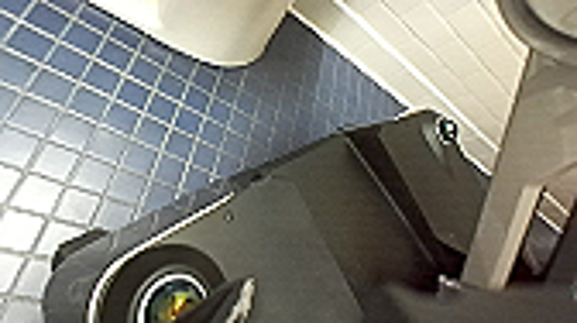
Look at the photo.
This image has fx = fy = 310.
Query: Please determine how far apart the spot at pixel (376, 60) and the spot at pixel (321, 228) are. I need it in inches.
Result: about 29.8 inches
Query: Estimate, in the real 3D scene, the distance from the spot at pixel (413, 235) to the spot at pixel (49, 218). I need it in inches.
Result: about 21.5 inches
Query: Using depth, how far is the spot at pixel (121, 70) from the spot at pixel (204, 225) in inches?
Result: about 16.4 inches
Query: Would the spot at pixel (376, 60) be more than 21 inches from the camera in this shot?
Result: yes
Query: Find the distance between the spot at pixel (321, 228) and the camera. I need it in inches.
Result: about 15.9 inches
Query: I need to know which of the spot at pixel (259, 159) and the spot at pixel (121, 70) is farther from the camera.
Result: the spot at pixel (259, 159)
